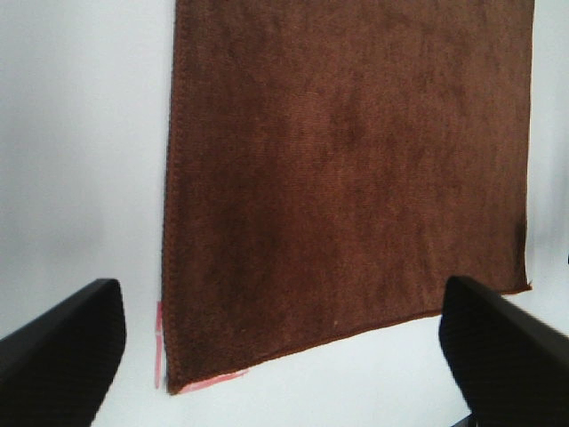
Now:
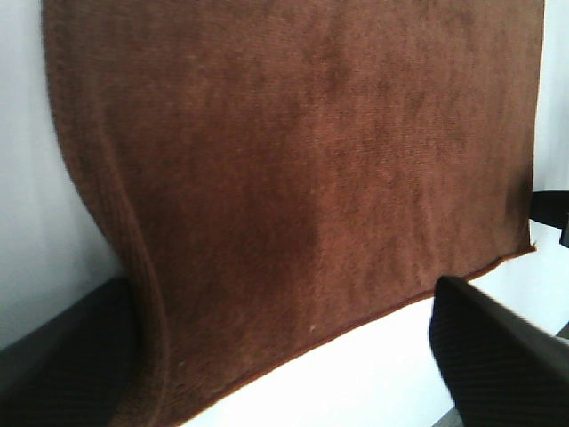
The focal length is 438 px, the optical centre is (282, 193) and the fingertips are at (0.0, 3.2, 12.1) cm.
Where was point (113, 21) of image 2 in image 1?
[211, 97]
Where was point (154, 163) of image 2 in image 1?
[231, 187]
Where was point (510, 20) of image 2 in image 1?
[499, 92]
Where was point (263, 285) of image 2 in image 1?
[300, 282]
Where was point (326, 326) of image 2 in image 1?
[346, 324]
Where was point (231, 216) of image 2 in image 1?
[279, 228]
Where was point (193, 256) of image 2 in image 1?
[253, 253]
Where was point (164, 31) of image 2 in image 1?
[240, 102]
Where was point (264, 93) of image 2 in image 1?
[303, 144]
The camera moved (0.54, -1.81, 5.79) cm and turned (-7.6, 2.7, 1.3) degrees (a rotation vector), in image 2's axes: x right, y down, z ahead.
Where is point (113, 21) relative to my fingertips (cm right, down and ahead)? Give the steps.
Match in image 1: (211, 97)
Lens distortion: small
Without the rotation = (211, 97) rotated by (7.6, -2.7, -1.3) degrees = (183, 35)
Disparity in x = 183 − 113 = 70 px
Pixels from centre = 183 − 282 = -99 px
Depth = (focal length × move right − pixels from centre × move ahead) / disparity = (438 × 0.54 − (-99) × 5.79) / 70 = (236.52 − (-573.21)) / 70 = 809.73 / 70 = 11.6 cm
Right of the camera = (x − centre x) × depth / focal length = (113 − 282) × 11.6 / 438 = -4.5 cm
Down from the camera = (y − centre y) × depth / focal length = (21 − 193) × 11.6 / 438 = -4.6 cm
Offset = (right, down, depth) − fingertips = (-4.5, -4.6, 11.6) − (0.0, 3.2, 12.1) = (-4.5, -7.8, -0.5) cm
Between the fingers? no
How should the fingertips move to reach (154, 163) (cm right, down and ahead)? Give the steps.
Match in image 1: (231, 187)
Lens distortion: small
Without the rotation = (231, 187) rotated by (7.6, -2.7, -1.3) degrees = (208, 130)
Disparity in x = 208 − 154 = 54 px
Pixels from centre = 208 − 282 = -74 px
Depth = (focal length × move right − pixels from centre × move ahead) / disparity = (438 × 0.54 − (-74) × 5.79) / 54 = (236.52 − (-428.46)) / 54 = 664.98 / 54 = 12.3 cm
Right of the camera = (x − centre x) × depth / focal length = (154 − 282) × 12.3 / 438 = -3.6 cm
Down from the camera = (y − centre y) × depth / focal length = (163 − 193) × 12.3 / 438 = -0.8 cm
Offset = (right, down, depth) − fingertips = (-3.6, -0.8, 12.3) − (0.0, 3.2, 12.1) = (-3.6, -4.0, 0.2) cm
Between the fingers? no
